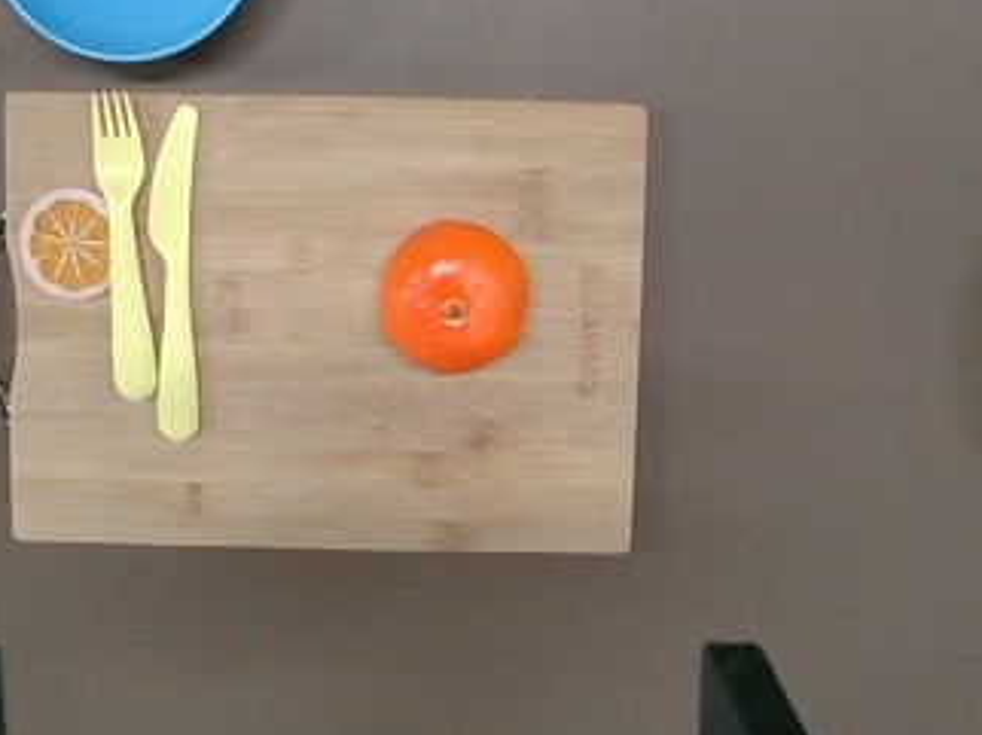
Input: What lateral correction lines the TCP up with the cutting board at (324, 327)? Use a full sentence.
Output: With respect to the gripper tips, the lateral displacement of the cutting board at (324, 327) is 1.8 in left.
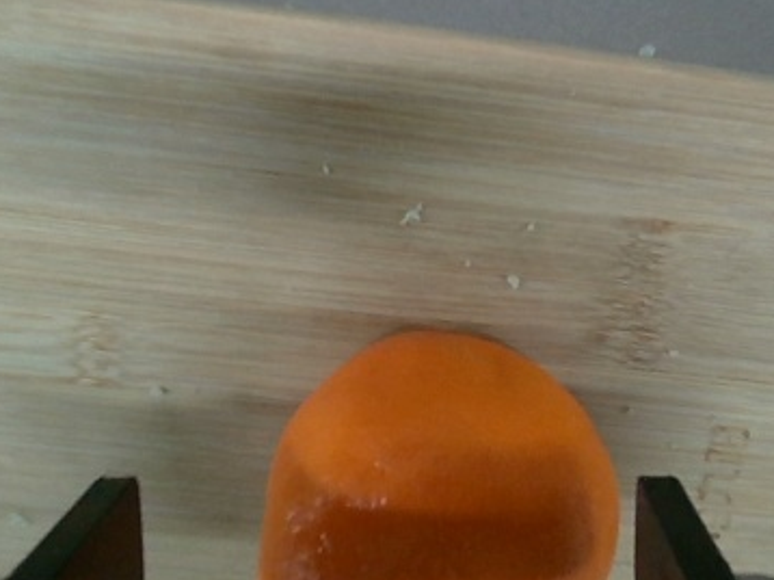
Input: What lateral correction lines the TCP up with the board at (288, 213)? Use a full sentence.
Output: With respect to the gripper tips, the lateral displacement of the board at (288, 213) is 0.9 in left.
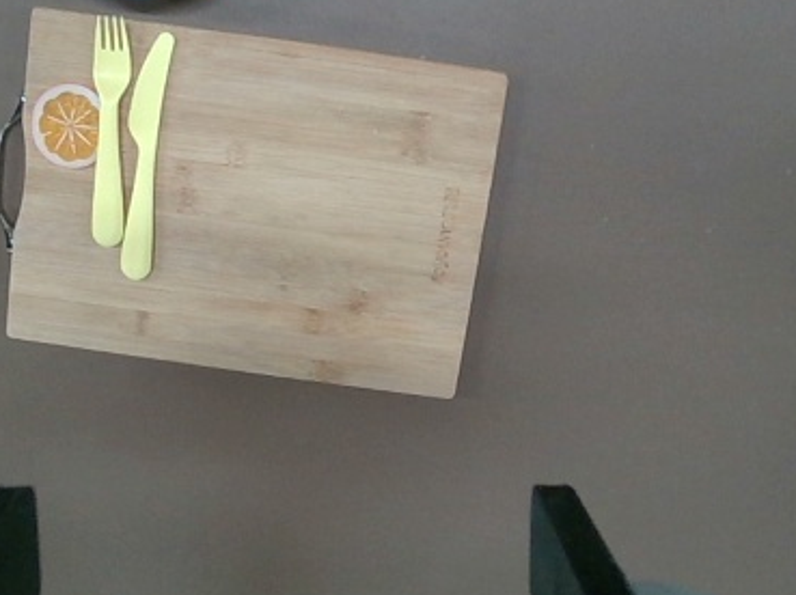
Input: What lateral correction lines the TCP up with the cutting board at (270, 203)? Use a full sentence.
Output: With respect to the gripper tips, the lateral displacement of the cutting board at (270, 203) is 1.5 in left.
